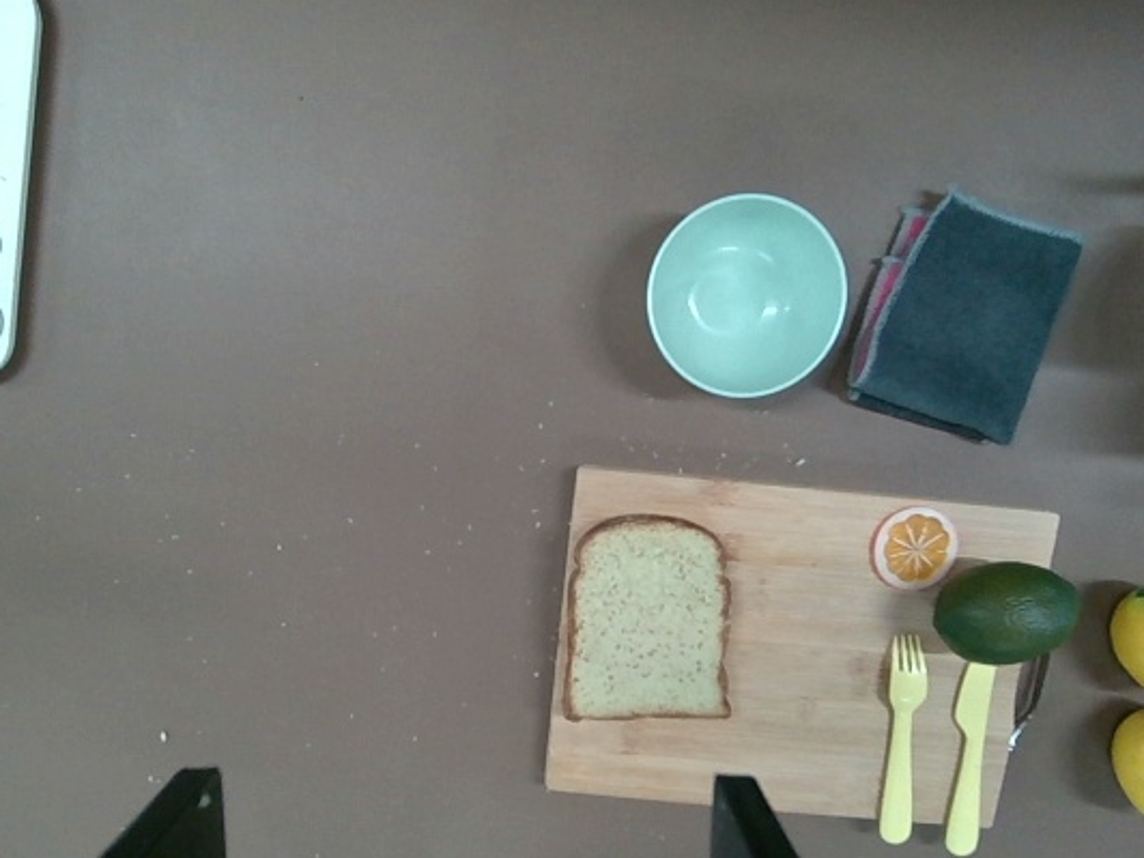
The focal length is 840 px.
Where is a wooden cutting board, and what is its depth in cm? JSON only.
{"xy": [813, 616], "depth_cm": 57.4}
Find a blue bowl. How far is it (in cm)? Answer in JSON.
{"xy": [747, 278], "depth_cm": 53.4}
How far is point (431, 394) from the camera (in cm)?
56.7
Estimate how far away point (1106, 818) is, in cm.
61.3
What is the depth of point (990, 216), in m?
0.529
